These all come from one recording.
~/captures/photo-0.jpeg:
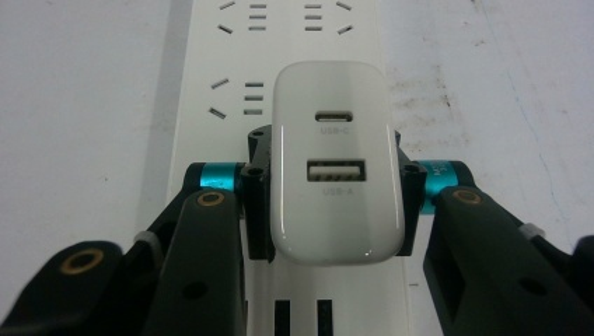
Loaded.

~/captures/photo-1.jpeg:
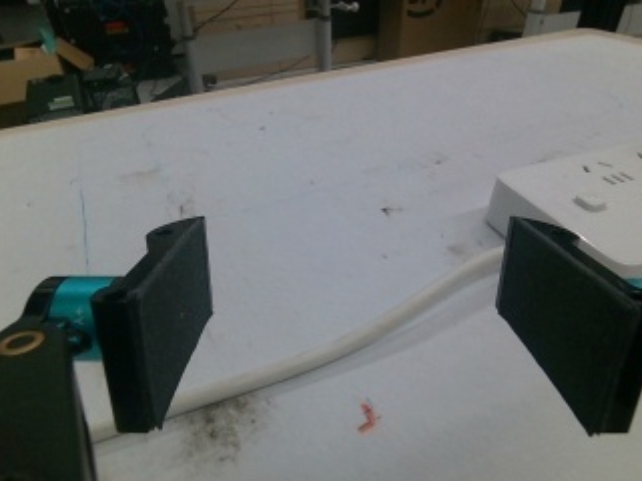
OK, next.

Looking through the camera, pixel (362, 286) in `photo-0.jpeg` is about 10.2 cm away.
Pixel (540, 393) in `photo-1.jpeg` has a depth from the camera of 16.9 cm.
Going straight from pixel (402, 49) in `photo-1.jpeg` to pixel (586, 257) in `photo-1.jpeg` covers 259.0 cm.
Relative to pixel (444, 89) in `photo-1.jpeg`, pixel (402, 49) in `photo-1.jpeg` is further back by 197.6 cm.
